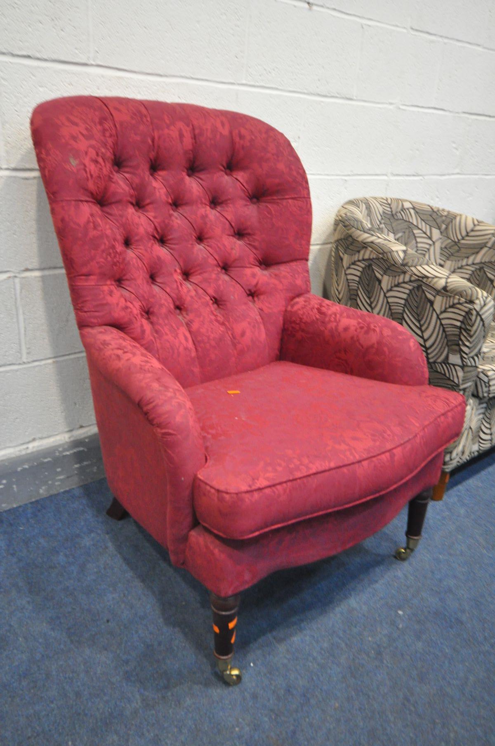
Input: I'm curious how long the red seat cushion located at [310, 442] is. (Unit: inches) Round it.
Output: 20in.
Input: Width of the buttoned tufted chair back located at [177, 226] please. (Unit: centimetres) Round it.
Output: 73cm.
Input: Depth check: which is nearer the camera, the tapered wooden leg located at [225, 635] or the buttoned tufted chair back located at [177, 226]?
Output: The tapered wooden leg.
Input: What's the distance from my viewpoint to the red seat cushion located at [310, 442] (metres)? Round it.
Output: 1.34m.
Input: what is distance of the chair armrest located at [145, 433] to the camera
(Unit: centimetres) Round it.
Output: 133cm.
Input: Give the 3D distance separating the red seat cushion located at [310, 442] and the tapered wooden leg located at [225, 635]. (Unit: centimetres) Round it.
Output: 38cm.
